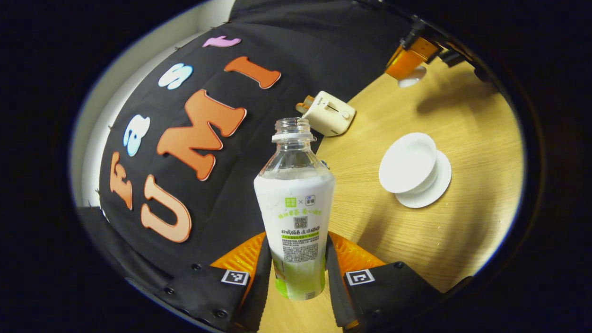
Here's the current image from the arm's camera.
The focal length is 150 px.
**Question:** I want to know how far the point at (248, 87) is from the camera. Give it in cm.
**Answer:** 59.7

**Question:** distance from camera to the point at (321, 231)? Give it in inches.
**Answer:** 3.8

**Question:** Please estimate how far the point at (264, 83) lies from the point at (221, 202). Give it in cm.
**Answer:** 63.3

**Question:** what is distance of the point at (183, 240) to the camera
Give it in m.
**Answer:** 0.455

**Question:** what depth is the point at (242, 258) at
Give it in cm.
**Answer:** 8.4

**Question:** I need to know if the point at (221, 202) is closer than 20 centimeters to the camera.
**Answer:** Nope.

